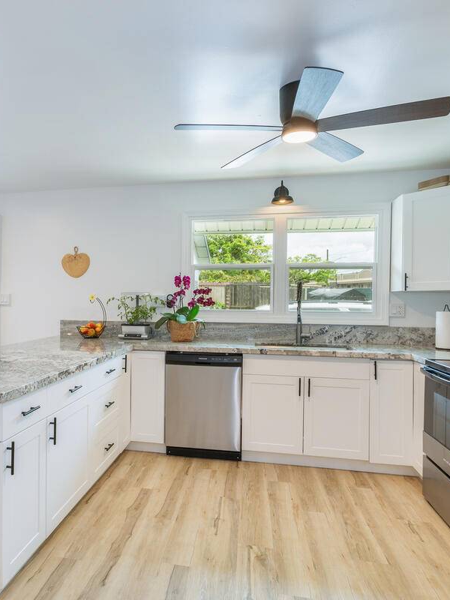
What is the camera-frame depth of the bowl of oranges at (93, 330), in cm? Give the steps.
Edges: (77, 328), (105, 328)
Real size across the line of sight ≈ 25.0 cm
Size in the image = 105 - 77 = 28 px
Focal length ≈ 410 px
Distance = focal length × real size / size in the image = 410 × 25.0 / 28 = 366.1 cm
